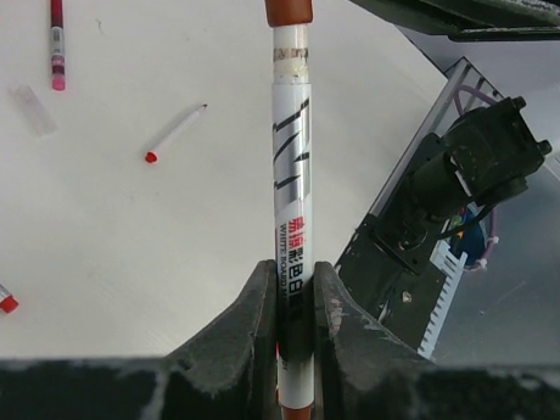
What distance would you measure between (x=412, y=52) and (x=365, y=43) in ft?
0.288

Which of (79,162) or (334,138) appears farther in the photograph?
(334,138)

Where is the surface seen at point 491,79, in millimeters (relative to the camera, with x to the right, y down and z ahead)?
(331, -204, 725)

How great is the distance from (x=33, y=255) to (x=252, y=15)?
0.352m

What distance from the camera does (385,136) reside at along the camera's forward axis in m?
0.559

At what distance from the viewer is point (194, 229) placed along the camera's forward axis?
1.294 ft

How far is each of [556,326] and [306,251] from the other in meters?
0.562

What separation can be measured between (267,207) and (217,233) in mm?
58

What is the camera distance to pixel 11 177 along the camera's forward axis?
1.134ft

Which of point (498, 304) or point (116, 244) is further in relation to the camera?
point (498, 304)

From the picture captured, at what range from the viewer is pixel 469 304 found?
505 millimetres

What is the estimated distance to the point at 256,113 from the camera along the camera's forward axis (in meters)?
0.478

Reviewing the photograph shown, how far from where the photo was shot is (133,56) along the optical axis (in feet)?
1.433

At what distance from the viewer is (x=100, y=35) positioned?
1.411 ft

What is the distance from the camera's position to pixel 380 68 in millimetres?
611

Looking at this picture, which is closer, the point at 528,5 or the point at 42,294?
the point at 528,5

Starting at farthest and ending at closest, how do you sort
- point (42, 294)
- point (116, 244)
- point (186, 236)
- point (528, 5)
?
point (186, 236) → point (116, 244) → point (42, 294) → point (528, 5)

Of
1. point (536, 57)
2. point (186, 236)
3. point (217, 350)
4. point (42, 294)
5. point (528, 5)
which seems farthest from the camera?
point (536, 57)

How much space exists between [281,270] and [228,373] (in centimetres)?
5.6

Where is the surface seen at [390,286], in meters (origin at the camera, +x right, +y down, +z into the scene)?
(0.108, 0.075, 0.461)

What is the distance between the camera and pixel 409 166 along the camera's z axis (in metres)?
0.545

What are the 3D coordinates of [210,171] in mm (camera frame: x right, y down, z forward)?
(-61, -35, 425)

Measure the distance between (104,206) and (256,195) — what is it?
13.3 centimetres
